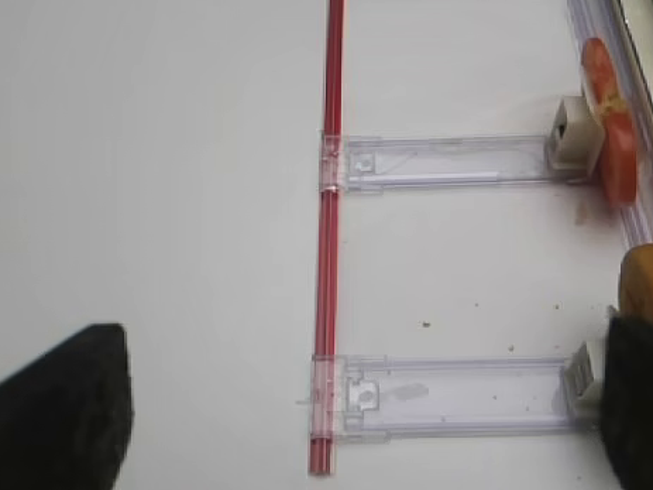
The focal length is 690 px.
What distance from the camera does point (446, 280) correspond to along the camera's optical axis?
360 mm

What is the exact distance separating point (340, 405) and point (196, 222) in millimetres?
134

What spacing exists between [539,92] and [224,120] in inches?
7.71

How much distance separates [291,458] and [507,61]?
0.275m

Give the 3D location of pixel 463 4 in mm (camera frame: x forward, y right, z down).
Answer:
(464, 94, -165)

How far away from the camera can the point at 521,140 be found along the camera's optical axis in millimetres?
401

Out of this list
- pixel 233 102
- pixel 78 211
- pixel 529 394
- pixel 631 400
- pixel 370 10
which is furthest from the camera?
pixel 370 10

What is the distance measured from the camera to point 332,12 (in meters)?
0.471

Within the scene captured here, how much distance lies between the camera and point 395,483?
0.313 meters

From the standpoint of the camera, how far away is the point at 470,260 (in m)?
0.364

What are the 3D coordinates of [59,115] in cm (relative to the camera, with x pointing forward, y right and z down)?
(44.4, -16.7, -8.2)

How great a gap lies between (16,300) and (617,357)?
1.134 ft

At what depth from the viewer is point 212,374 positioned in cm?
34.7

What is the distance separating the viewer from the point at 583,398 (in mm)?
110

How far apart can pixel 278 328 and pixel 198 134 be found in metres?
0.141

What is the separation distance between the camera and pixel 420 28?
0.456 meters

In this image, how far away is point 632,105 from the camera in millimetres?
405

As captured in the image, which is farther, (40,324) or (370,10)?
(370,10)

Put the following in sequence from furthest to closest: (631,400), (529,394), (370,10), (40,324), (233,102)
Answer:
(370,10) > (233,102) > (40,324) > (529,394) > (631,400)

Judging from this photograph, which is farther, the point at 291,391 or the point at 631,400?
the point at 291,391

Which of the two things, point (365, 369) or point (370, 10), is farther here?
point (370, 10)

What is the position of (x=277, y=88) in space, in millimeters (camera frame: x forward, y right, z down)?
(440, -32, -100)

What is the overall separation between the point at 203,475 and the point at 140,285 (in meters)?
0.107
